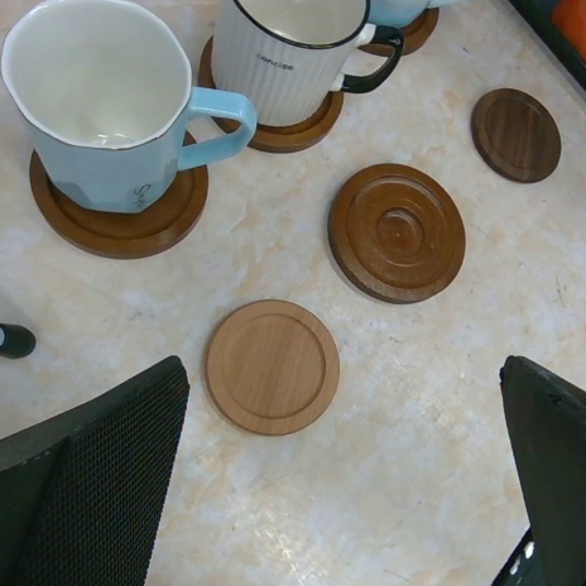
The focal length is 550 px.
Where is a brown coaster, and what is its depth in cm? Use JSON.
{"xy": [395, 230], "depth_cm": 41.6}
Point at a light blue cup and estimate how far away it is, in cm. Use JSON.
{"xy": [95, 63], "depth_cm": 29.4}
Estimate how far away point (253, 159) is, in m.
0.399
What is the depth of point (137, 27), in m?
0.271
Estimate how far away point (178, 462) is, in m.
0.336
